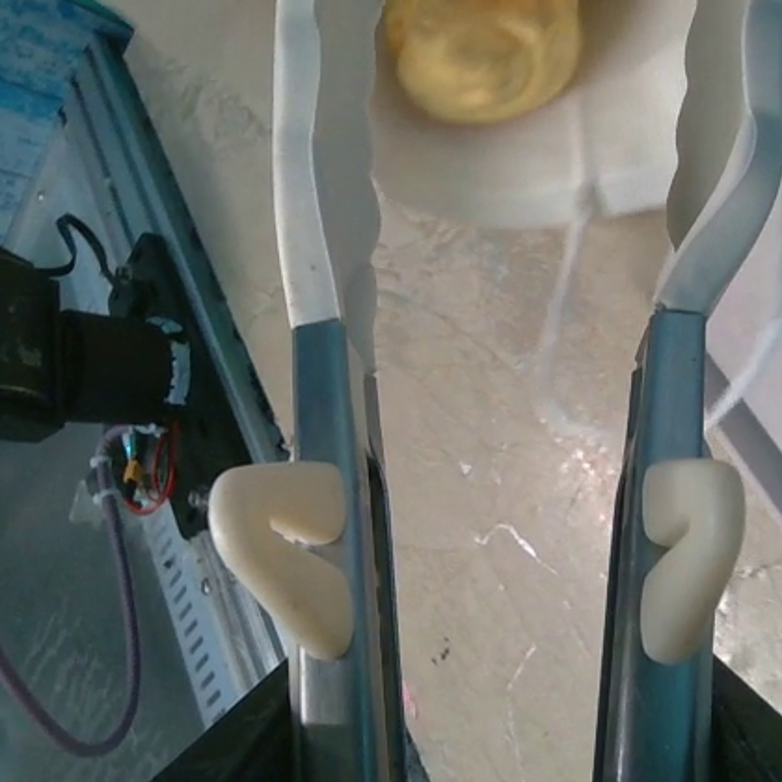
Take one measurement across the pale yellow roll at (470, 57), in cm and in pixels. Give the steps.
True size: about 6.1 cm
Edge pixels: (391, 57), (578, 57)
Size in the image = 578 - 391 = 187 px
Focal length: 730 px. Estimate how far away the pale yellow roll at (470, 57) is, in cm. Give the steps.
Distance = focal length * true size / size in the image = 730 * 6.1 / 187 = 23.8 cm
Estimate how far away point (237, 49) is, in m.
0.424
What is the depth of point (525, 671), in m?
0.270
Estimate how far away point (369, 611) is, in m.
0.075
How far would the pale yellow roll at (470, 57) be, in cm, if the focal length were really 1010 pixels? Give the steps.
Distance = focal length * true size / size in the image = 1010 * 6.1 / 187 = 32.9 cm
